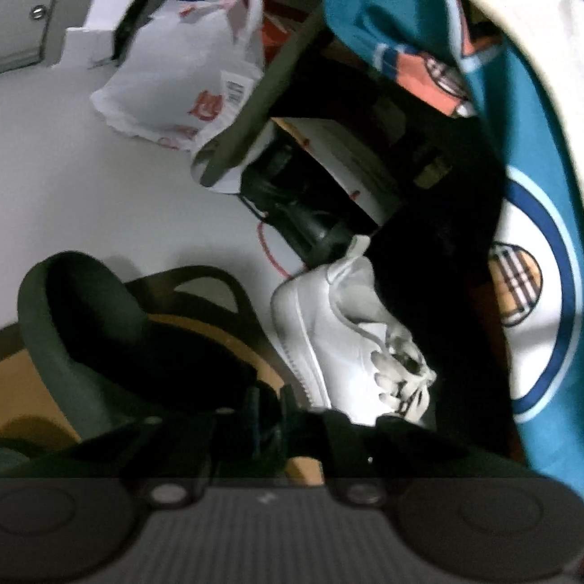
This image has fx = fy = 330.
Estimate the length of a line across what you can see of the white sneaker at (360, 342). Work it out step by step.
Physical span ≈ 11.5 cm
Edges: (294, 376), (401, 323)
Span in the image = √((401 − 294)² + (376 − 323)²) = 119 px
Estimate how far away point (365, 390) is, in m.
0.253
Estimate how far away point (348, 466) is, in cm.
7.0
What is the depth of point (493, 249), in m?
0.144
